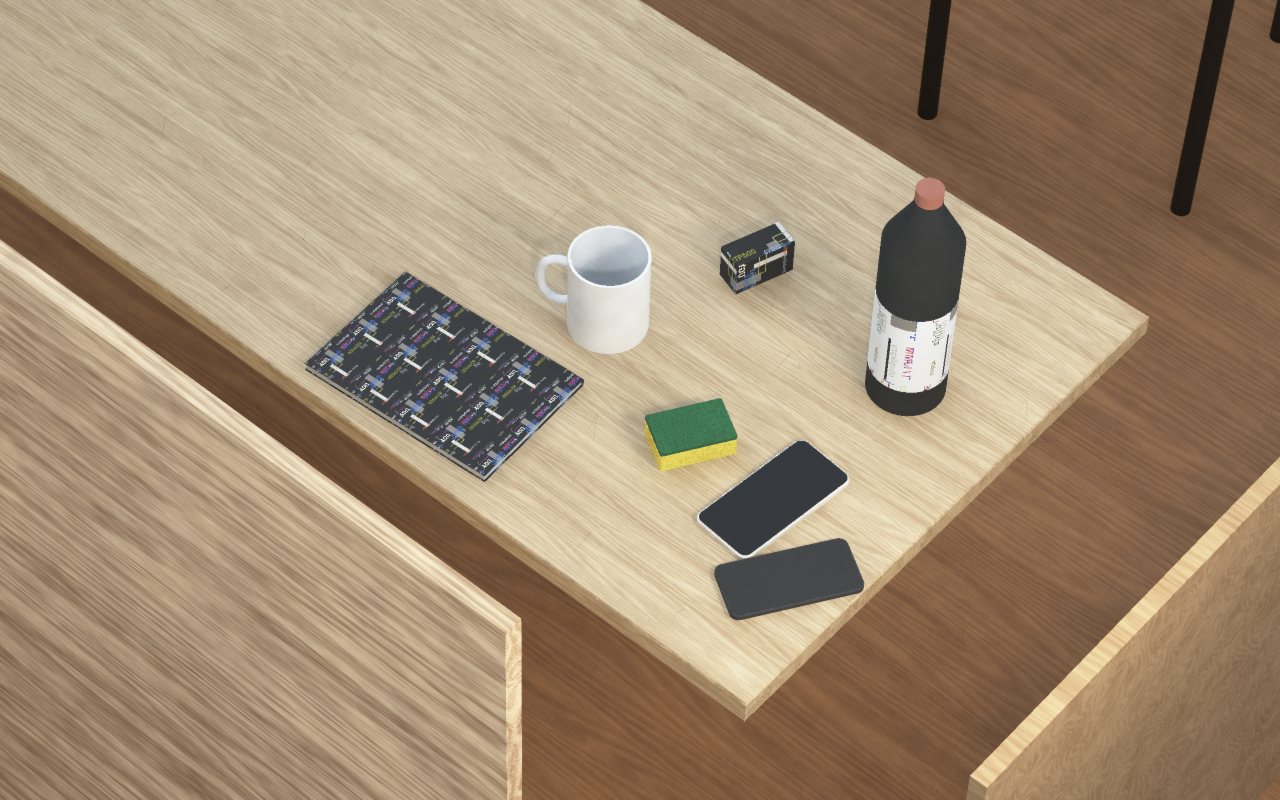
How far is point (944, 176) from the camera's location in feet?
15.994

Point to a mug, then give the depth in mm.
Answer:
(604, 288), 3767 mm

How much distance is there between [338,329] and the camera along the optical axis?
386.2cm

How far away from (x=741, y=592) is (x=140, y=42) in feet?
3.435

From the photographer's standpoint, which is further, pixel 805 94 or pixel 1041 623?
pixel 805 94

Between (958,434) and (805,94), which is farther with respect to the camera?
(805,94)

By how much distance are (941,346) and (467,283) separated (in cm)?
54.3

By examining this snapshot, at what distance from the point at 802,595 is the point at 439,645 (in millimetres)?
653

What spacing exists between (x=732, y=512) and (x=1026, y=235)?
1.232 metres

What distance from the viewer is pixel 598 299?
148.89 inches

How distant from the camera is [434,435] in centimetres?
375.7

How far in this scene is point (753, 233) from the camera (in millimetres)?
3901

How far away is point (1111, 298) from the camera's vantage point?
3917 mm

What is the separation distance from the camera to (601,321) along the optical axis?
12.495 ft

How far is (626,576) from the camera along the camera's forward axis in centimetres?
365.8

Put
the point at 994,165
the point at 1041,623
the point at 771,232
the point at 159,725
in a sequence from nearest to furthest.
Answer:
1. the point at 159,725
2. the point at 771,232
3. the point at 1041,623
4. the point at 994,165

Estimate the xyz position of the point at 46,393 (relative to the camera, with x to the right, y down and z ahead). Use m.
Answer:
(-0.558, -0.006, 3.335)

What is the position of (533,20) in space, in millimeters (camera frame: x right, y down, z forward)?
(-125, -447, 4174)
